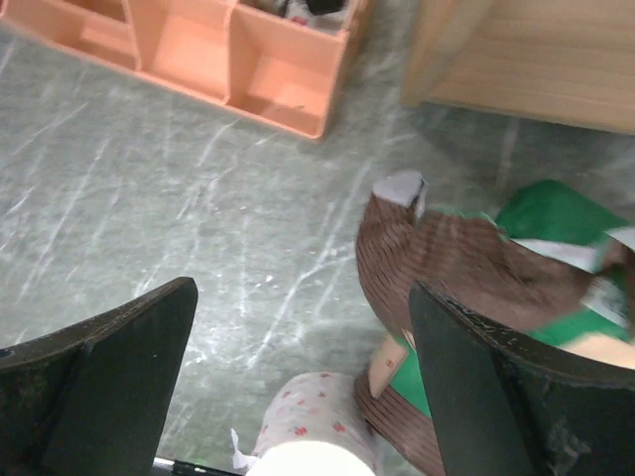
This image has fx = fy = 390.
### which way sideways does the green-wrapped roll at (556, 213) need to go in the picture to line up with the gripper?
Left

### From what you can see on screen, is the green-wrapped roll at (556, 213) up or down from the red-printed white roll at (310, 441)?
Up

### With the red-printed white roll at (310, 441) as the goal, is the required motion of the green-wrapped roll at (556, 213) to the left or to the right in the image?
Left

### gripper goes 5.9 cm forward, fingertips short of the green-wrapped roll at (556, 213)? (Y/N)
Y

